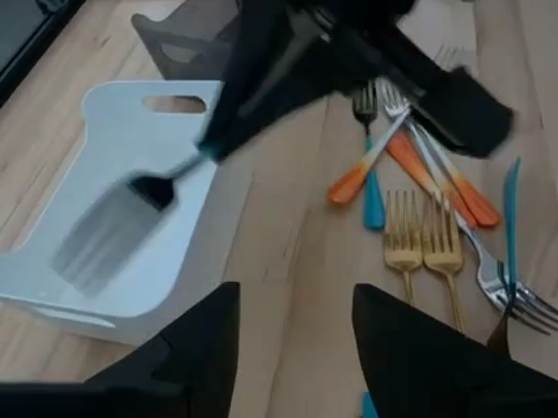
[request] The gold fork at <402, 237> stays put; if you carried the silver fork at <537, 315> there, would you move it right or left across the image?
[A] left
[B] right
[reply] A
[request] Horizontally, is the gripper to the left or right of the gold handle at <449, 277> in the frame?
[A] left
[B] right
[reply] A
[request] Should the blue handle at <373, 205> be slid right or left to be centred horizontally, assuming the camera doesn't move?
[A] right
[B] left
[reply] B
